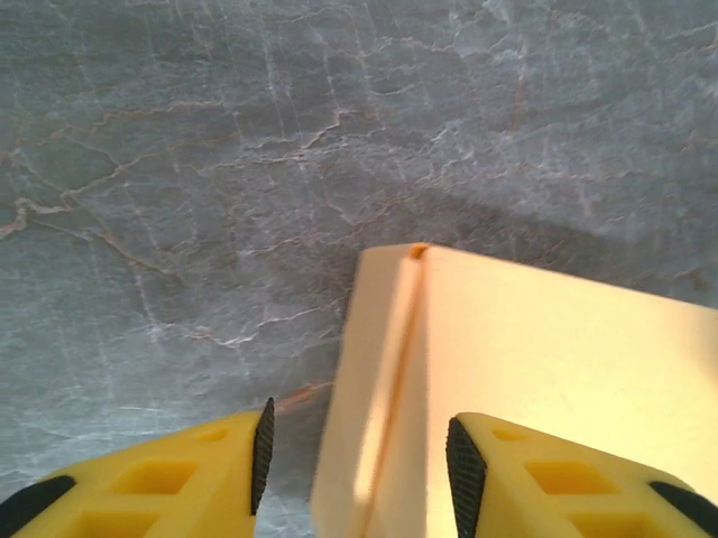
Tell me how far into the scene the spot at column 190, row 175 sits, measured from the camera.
Approx. 14.8 cm
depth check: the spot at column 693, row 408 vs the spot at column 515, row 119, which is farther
The spot at column 515, row 119
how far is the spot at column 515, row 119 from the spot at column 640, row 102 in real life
Approx. 7.4 cm
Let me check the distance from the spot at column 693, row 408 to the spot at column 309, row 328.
Approx. 14.3 cm
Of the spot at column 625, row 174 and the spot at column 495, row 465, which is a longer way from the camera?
The spot at column 625, row 174
